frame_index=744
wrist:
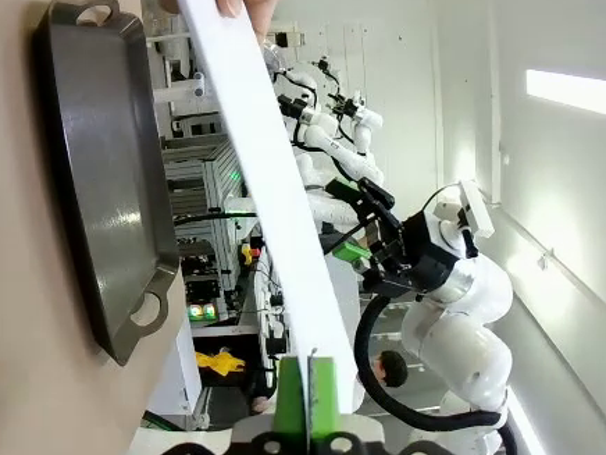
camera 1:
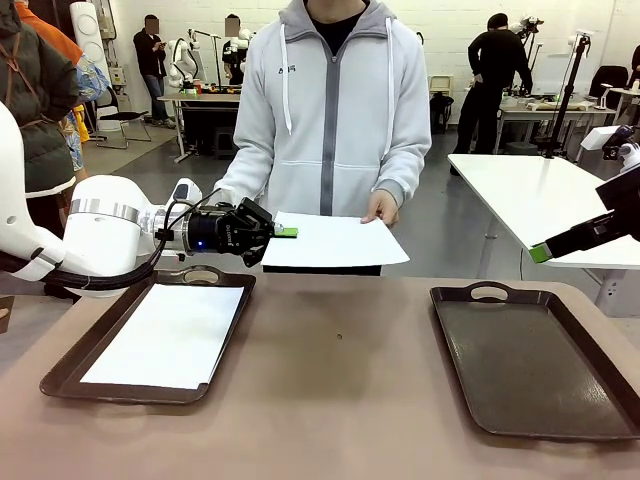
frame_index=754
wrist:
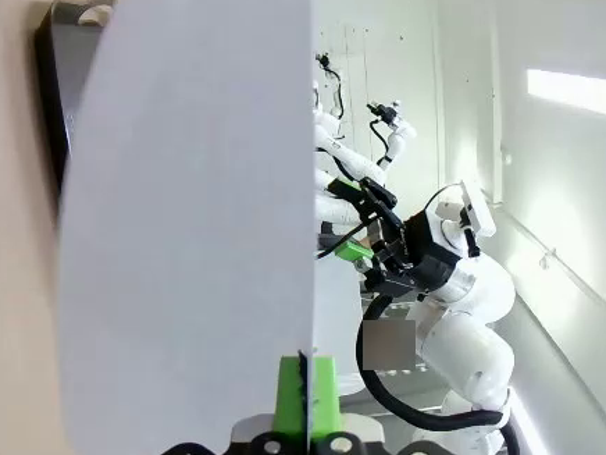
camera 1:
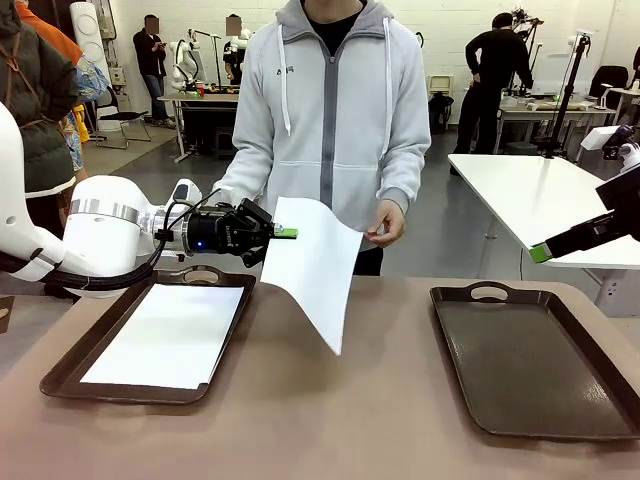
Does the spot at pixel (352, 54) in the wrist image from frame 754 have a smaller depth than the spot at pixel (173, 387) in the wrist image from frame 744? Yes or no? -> no
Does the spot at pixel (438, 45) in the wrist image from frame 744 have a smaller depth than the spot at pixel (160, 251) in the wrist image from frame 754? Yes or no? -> no
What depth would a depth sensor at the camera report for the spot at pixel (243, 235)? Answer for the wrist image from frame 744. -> 228 cm
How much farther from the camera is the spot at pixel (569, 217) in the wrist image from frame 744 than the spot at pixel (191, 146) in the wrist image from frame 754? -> 261 cm
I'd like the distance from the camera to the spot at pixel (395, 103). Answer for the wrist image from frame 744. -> 484 cm
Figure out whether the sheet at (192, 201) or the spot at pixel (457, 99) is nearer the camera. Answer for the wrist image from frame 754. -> the sheet at (192, 201)
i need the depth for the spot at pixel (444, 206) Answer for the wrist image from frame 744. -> 60 cm
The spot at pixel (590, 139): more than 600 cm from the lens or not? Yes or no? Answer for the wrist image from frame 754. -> no
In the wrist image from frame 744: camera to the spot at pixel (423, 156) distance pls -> 497 cm
